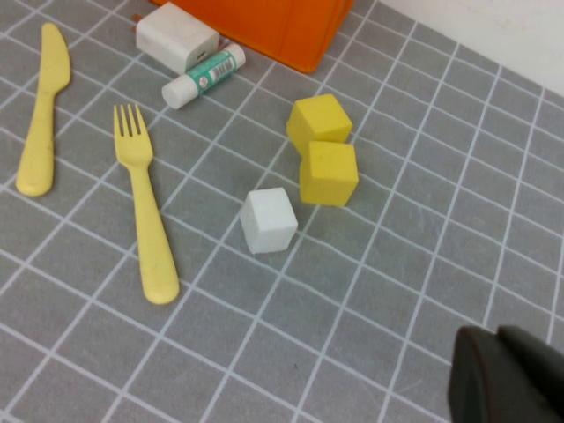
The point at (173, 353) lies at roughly 13.4 inches from the camera.
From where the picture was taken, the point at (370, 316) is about 15.4 inches away.
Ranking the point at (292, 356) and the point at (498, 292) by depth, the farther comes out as the point at (498, 292).
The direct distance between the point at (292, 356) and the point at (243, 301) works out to 2.0 inches.
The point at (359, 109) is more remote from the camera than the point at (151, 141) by 3.2 inches.
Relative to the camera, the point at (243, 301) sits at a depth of 14.6 inches.
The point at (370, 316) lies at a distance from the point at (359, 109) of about 8.2 inches.
